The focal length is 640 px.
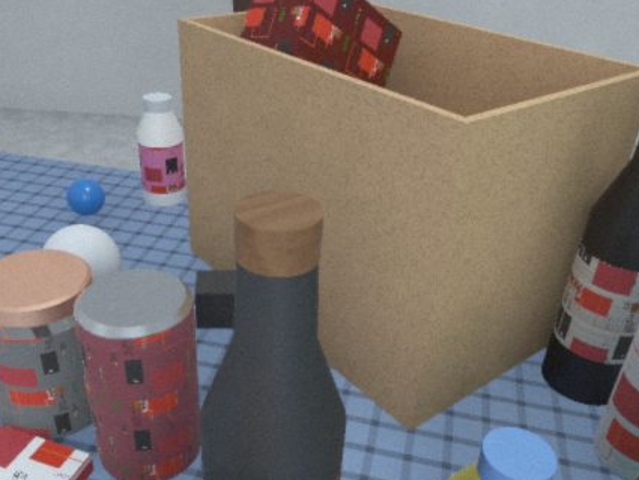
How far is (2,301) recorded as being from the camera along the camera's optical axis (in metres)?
0.36

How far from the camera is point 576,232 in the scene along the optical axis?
0.48 meters

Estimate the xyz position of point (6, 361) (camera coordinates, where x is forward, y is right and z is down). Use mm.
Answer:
(374, -189, 73)

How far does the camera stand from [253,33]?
0.53 m

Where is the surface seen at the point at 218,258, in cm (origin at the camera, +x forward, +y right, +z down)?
(59.4, -9.5, 1.7)

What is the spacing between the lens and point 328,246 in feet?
1.50

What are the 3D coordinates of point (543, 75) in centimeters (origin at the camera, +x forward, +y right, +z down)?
(51.0, 17.1, -12.5)

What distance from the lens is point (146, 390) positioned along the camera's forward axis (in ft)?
1.14

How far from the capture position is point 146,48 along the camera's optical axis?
2764mm

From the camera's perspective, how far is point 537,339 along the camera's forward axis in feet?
1.70

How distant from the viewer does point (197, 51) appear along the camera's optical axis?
1.710 feet

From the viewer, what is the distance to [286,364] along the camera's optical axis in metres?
0.23
